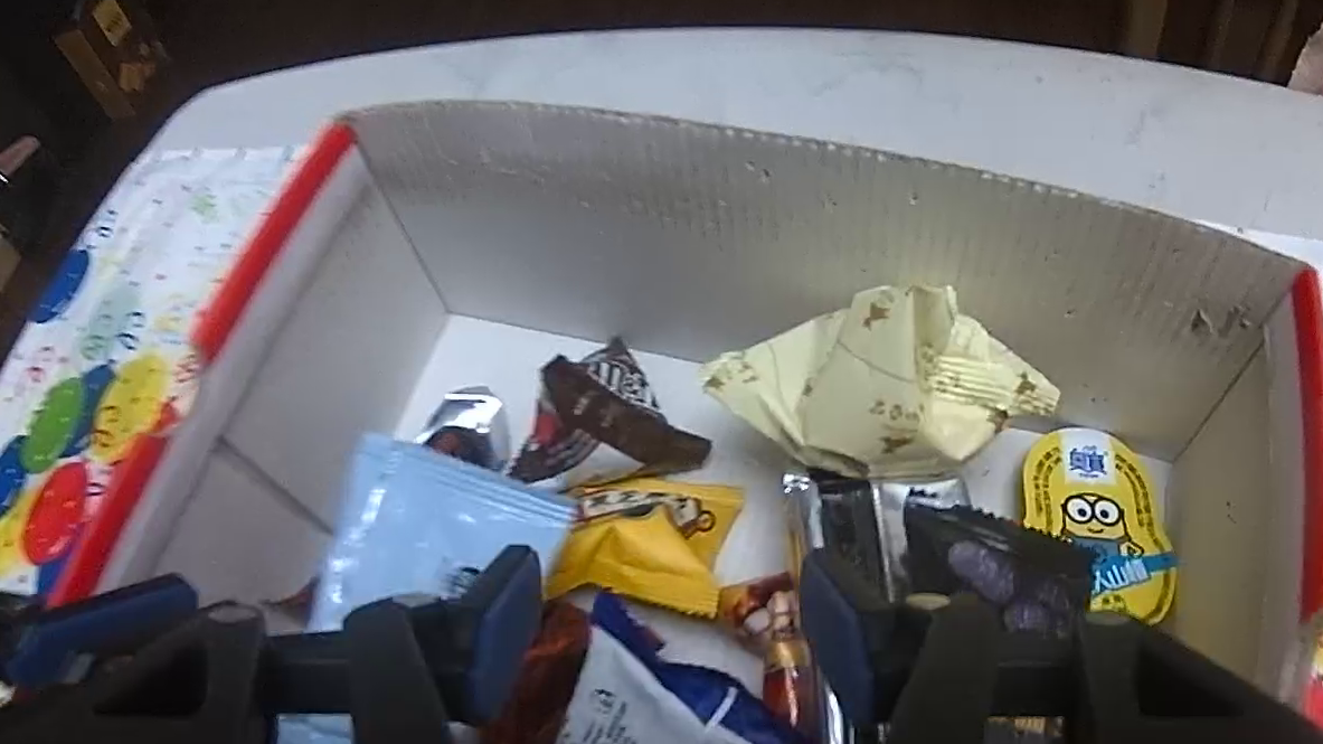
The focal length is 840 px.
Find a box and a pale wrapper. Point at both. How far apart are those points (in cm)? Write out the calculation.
Box: at (433, 248), depth: about 28.5 cm
Pale wrapper: at (892, 384), depth: about 19.0 cm
Offset across the image: about 14.4 cm
Depth offset = 28.5 - 19.0 = 9.5 cm
Straight-line distance = sqrt(offset across the image^2 + depth offset^2) = sqrt(14.4^2 + 9.5^2) = 17.3 cm
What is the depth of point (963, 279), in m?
0.212
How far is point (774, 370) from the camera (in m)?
0.224
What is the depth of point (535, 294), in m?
0.288
